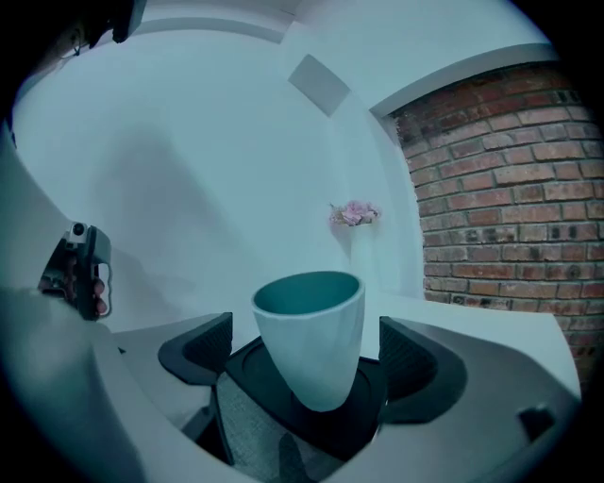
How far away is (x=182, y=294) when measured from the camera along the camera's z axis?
24.4 centimetres

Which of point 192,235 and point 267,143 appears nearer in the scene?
point 192,235

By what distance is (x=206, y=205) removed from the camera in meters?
0.274

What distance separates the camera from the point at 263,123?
33.6 cm

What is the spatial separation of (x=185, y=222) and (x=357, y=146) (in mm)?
526

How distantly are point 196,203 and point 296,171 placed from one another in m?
0.275

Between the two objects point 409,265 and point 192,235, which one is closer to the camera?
point 192,235

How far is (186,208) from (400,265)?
0.576 meters

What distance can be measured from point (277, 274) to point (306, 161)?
0.343m

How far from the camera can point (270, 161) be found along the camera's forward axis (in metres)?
0.348

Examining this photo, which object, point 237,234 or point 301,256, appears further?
point 301,256

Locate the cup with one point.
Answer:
(311, 331)

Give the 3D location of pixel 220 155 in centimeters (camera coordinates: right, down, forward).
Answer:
(-19.9, -21.2, 28.4)

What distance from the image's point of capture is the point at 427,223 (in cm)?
40.7

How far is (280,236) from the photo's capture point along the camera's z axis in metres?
0.360

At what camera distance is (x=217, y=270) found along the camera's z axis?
0.285m

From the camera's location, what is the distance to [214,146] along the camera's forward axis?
0.276m

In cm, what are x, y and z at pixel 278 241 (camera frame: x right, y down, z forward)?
(-6.0, -0.2, 35.7)
